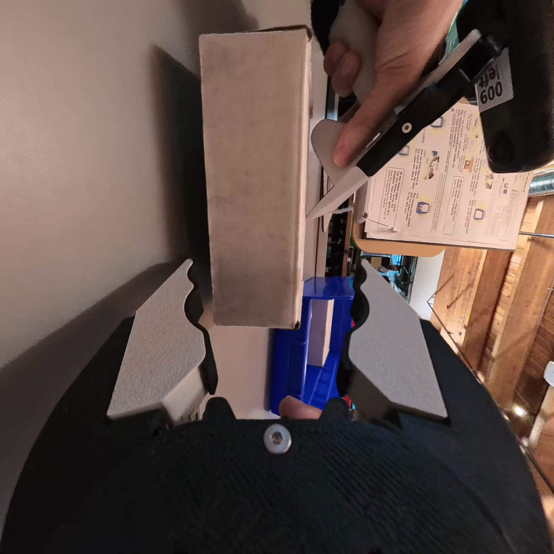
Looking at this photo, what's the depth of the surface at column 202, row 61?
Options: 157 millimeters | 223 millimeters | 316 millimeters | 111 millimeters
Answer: 111 millimeters
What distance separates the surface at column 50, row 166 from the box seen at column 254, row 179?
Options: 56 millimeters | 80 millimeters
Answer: 80 millimeters
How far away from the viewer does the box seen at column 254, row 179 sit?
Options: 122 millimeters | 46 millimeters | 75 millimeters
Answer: 122 millimeters
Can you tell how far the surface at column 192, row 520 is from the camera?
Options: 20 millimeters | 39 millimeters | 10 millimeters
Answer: 39 millimeters
